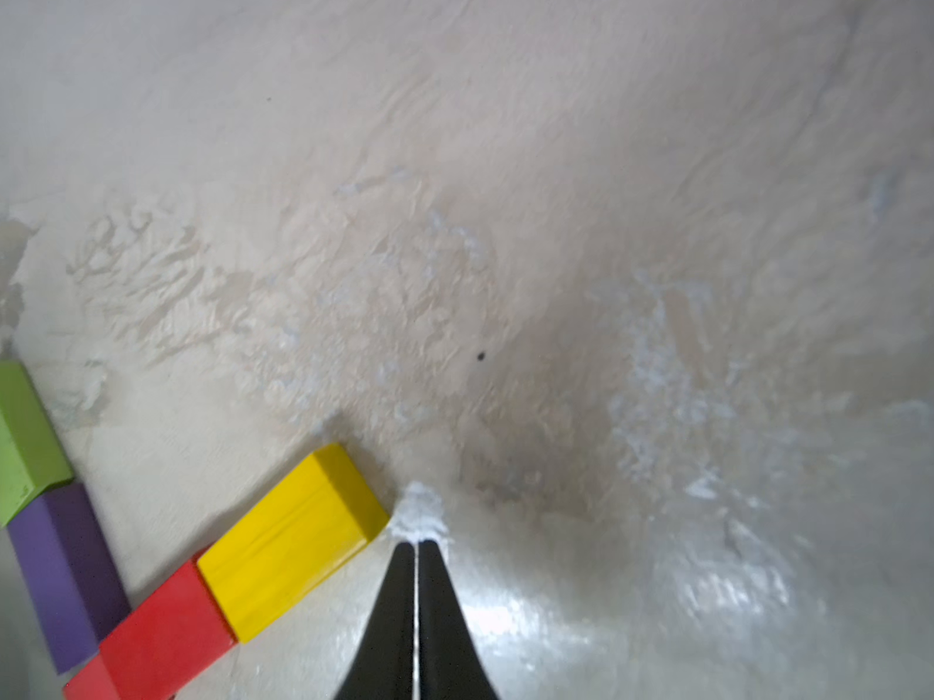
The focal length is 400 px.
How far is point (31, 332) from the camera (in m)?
0.178
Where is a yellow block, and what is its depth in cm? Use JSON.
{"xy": [318, 517], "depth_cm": 11.4}
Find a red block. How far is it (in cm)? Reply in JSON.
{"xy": [173, 637], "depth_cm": 13.3}
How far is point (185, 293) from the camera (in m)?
0.147
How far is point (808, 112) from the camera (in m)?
0.088
